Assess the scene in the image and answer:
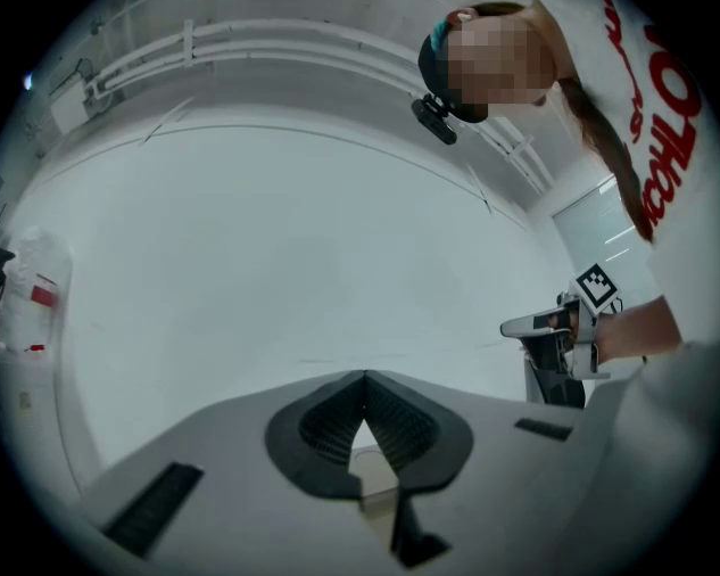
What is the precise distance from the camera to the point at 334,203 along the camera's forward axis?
588 millimetres

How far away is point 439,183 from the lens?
909 mm

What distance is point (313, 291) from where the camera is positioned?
463mm

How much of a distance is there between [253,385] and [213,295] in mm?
249

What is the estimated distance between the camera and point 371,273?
54.3cm

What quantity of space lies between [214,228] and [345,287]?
44.4cm

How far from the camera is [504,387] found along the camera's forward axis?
58.4 cm

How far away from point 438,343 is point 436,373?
0.10 m

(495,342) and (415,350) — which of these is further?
(495,342)

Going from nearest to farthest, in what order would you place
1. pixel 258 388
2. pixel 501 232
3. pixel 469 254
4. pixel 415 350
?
1. pixel 258 388
2. pixel 415 350
3. pixel 469 254
4. pixel 501 232

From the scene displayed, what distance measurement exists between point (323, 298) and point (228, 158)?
2.319 feet

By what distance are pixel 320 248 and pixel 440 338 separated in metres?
0.50

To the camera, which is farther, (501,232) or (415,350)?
(501,232)

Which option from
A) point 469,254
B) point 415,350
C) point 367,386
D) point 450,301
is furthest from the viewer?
point 469,254

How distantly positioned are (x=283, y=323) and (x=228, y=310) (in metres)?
0.15

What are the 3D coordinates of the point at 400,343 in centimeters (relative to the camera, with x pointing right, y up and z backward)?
(12.4, -16.8, -49.9)

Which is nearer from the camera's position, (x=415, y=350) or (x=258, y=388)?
(x=258, y=388)

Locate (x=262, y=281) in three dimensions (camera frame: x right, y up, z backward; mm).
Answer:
(-262, 17, -424)

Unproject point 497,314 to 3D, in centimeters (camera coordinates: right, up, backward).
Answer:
(67.5, -13.1, -70.4)

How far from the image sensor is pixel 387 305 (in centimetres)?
52.5

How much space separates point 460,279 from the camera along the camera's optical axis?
0.68 metres

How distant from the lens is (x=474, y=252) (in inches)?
31.12

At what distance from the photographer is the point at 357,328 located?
472mm
